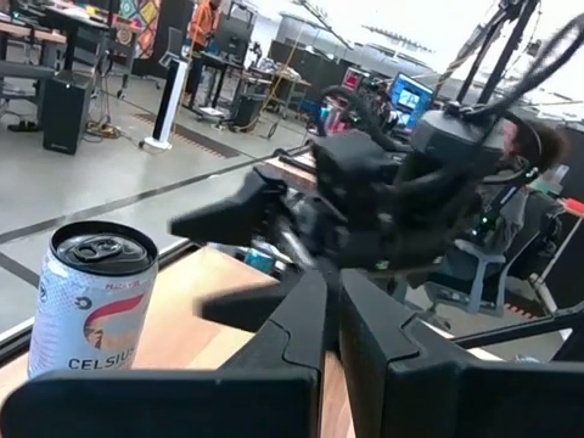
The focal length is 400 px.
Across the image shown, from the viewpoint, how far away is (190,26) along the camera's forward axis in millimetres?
4713

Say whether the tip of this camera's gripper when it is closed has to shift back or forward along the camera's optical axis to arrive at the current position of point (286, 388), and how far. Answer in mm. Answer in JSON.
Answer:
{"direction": "back", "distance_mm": 75}

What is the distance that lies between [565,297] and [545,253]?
1.91m

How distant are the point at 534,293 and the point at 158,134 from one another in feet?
13.54

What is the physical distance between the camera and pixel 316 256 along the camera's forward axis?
0.895 feet

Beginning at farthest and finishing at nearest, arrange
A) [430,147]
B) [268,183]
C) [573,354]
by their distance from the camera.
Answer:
[573,354], [268,183], [430,147]

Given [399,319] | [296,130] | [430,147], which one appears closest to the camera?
[399,319]

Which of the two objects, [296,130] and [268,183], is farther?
[296,130]

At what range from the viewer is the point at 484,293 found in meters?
2.16

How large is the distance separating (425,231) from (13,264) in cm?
213.2

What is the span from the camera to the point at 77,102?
126.12 inches

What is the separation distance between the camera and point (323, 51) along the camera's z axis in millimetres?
5414

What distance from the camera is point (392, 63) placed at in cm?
519.5

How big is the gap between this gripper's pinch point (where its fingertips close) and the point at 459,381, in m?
0.07

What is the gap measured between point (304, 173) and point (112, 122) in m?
3.48

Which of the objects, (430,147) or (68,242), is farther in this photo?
(430,147)

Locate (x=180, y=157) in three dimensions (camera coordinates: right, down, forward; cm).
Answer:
(-119.9, -66.2, 425.5)

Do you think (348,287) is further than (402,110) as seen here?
No

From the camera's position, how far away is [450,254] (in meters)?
2.12

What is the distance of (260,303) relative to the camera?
0.22 metres

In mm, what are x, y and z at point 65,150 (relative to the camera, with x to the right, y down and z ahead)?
(-1921, -582, 3323)

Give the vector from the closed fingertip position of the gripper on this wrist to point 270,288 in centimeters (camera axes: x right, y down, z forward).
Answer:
(-2.2, 2.0, 11.7)

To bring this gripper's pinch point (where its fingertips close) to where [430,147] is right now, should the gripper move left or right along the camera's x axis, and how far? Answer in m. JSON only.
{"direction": "right", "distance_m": 0.081}

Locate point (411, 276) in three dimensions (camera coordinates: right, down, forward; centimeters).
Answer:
(10.5, 5.0, 34.4)

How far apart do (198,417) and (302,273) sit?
0.771 ft

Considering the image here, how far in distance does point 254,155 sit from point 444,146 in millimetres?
5060

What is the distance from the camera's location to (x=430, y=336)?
6.8cm
